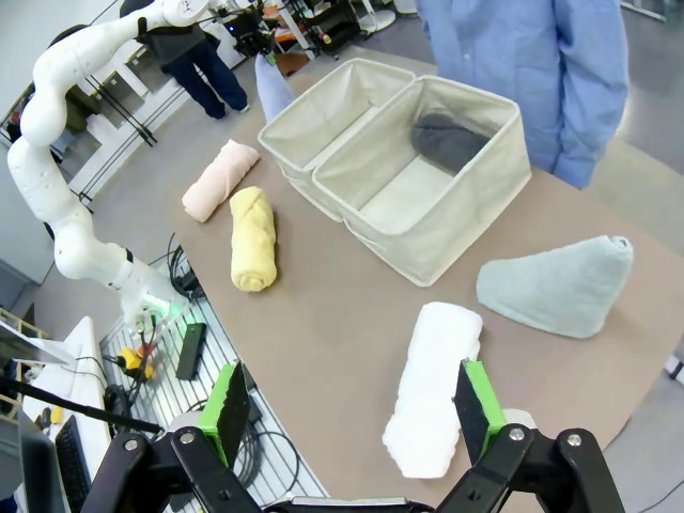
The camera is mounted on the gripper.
measured depth of the grey cone at (555, 286) (mm): 384
deeper object, the white roll at (434, 401) vs the surface at (584, 228): surface at (584, 228)
d(the grey cone at (555, 286), the white roll at (434, 401)) (mm): 190
less depth (the surface at (336, 313) vs the surface at (304, 217)): surface at (336, 313)
the surface at (106, 138) observed depth (mm): 3712
depth of the surface at (351, 105) (mm): 821
